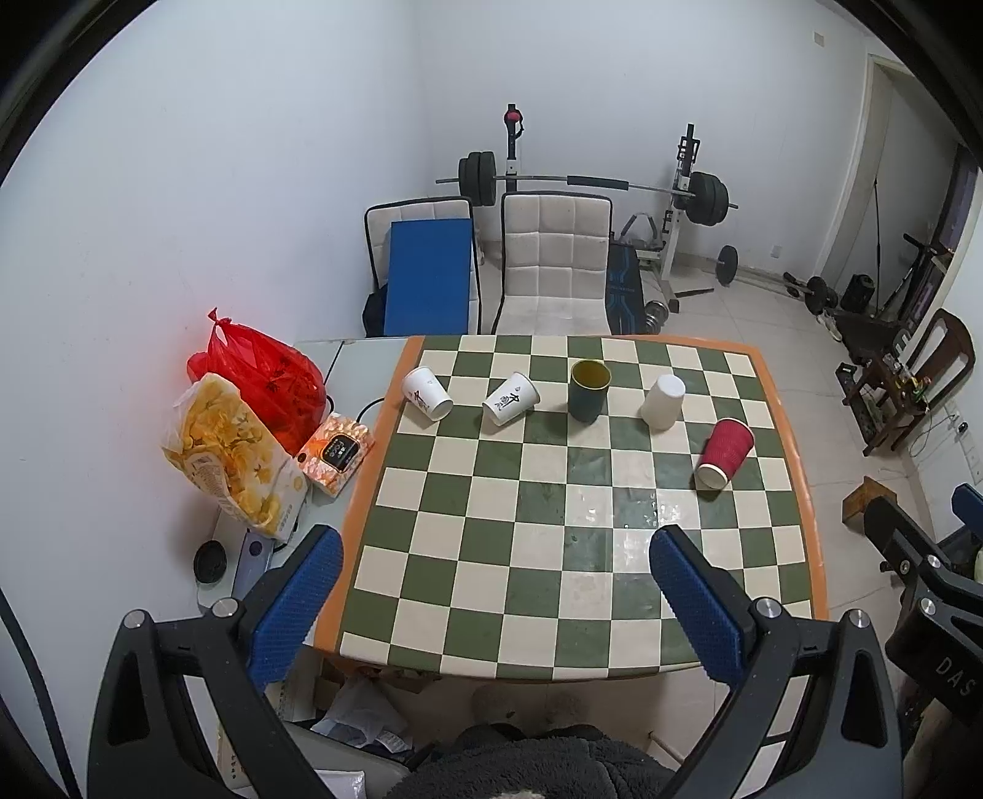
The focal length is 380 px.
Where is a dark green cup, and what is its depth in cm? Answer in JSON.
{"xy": [588, 390], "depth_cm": 63.3}
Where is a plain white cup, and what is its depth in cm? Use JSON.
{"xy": [664, 401], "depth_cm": 64.8}
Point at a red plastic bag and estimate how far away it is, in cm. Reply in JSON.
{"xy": [265, 375], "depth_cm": 61.8}
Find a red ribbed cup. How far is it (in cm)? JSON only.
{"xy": [724, 453], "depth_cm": 57.9}
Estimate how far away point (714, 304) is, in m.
2.156
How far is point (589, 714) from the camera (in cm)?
88.7
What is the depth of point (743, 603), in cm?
7.1
